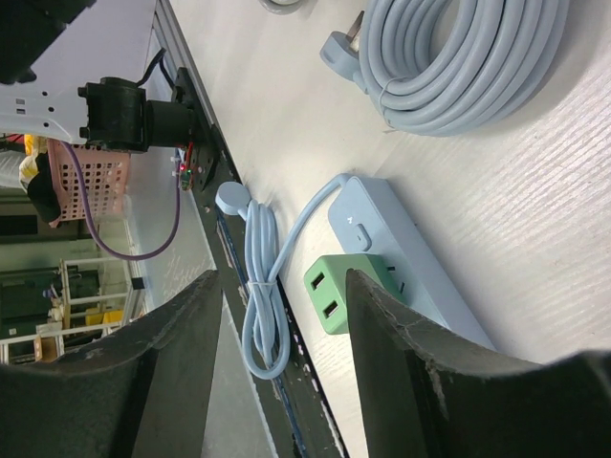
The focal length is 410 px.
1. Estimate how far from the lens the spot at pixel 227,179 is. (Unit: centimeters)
50.3 centimeters.
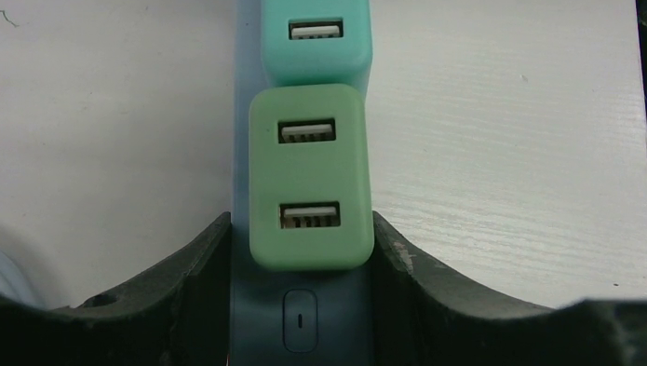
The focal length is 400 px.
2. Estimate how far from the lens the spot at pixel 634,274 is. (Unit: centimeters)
16.0 centimeters.
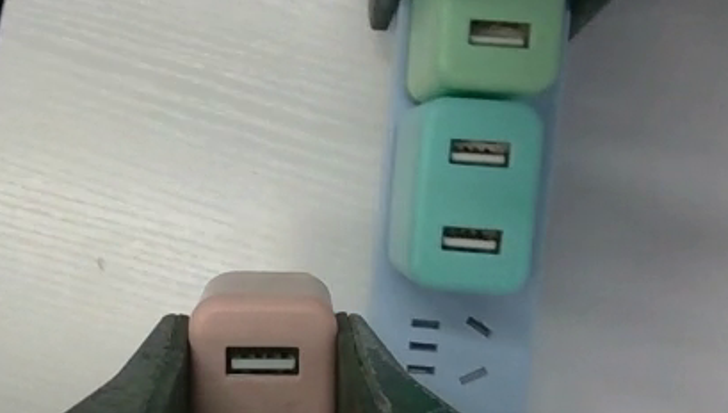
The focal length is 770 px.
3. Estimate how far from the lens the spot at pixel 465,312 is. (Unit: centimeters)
21.2 centimeters.
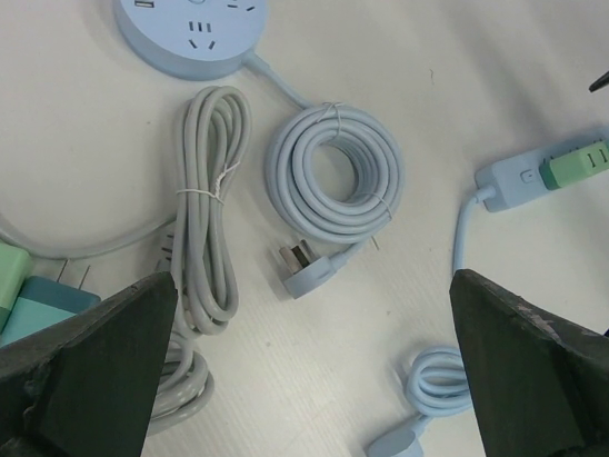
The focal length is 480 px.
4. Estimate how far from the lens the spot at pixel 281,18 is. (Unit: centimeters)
40.5 centimeters.
